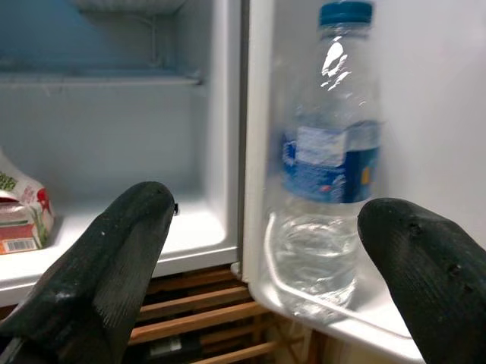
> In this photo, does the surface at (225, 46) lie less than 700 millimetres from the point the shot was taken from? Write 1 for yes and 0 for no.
1
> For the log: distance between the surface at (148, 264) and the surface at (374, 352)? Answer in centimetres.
20.6
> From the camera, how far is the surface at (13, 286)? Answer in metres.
0.320
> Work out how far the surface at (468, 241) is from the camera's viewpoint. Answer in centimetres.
6.6
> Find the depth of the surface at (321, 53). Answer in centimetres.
17.7
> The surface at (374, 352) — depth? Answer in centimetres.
21.6
